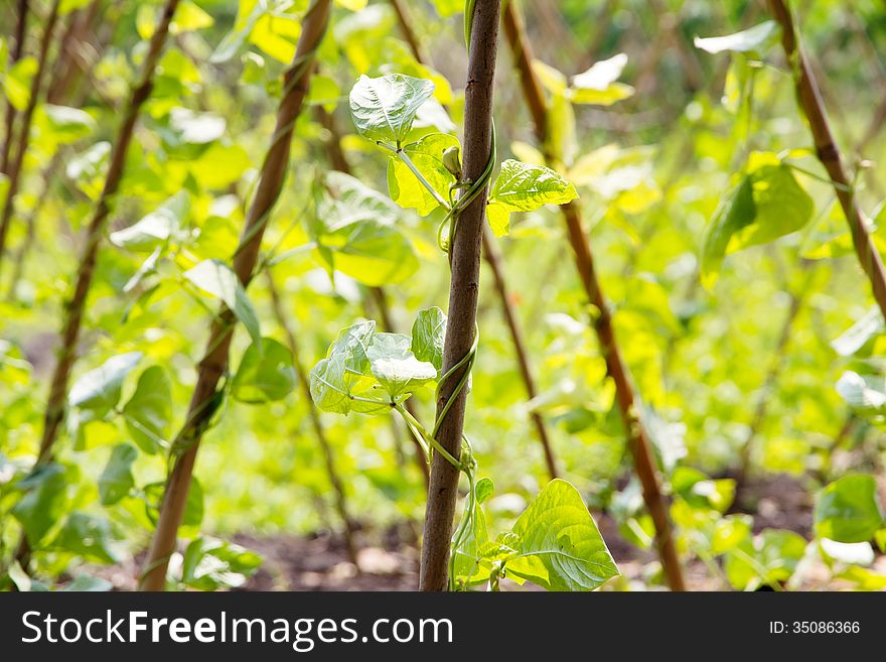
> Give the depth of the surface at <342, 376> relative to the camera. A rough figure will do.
Around 89 cm.
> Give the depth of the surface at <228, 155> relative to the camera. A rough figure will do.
Around 123 cm.
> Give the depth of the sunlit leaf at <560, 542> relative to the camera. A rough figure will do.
Around 91 cm.
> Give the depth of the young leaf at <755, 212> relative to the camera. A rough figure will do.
Around 111 cm.
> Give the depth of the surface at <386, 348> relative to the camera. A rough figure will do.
Around 90 cm.
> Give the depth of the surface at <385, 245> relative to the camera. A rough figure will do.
Around 110 cm.
